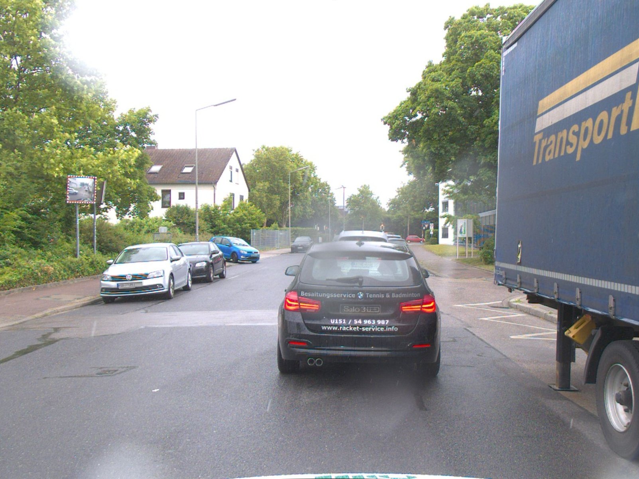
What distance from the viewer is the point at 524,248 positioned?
22.0 ft

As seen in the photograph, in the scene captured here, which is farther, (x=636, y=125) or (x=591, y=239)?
(x=591, y=239)

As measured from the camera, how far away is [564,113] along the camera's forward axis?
573cm

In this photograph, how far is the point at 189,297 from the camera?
55.5 ft

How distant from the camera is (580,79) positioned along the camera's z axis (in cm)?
541

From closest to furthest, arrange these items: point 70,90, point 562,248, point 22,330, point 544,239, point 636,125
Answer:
point 636,125 < point 562,248 < point 544,239 < point 22,330 < point 70,90

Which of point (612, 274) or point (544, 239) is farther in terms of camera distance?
point (544, 239)

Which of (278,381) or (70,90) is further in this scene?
(70,90)

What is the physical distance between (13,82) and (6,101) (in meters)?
2.17

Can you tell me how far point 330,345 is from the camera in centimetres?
626

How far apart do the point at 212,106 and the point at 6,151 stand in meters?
15.1

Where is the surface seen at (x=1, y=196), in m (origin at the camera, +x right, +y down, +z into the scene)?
(-10.04, -1.31, 20.57)

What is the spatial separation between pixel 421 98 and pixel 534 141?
2557cm

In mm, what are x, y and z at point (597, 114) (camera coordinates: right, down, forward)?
(2192, -939, 5040)

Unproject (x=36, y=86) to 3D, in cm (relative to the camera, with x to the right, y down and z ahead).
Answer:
(-1068, -550, 2449)

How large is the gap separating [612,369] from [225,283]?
17208mm

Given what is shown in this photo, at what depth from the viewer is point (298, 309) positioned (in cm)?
637

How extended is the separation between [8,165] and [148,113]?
11.0m

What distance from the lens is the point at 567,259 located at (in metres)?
5.54

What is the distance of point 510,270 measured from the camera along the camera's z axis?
23.9ft

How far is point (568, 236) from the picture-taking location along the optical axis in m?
5.52

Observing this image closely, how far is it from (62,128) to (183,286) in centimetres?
1129

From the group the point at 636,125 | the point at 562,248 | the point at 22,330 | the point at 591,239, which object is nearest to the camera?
the point at 636,125
